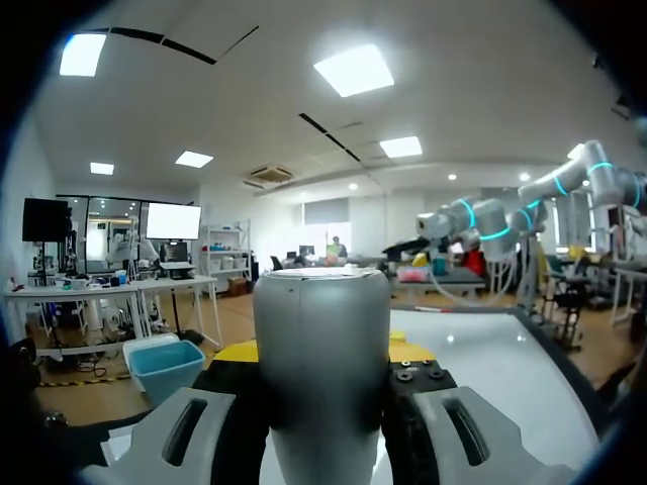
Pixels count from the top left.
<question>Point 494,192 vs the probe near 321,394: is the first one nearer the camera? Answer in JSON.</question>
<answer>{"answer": false}</answer>
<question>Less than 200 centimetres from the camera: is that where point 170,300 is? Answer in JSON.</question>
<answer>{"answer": false}</answer>
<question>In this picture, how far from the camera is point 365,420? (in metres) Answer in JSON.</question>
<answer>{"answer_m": 0.064}</answer>
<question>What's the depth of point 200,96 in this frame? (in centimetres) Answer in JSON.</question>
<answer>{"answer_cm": 155.4}</answer>
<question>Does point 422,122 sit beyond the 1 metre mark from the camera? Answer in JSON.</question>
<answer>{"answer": true}</answer>
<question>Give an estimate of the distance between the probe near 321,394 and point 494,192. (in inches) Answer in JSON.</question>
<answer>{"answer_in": 208.4}</answer>
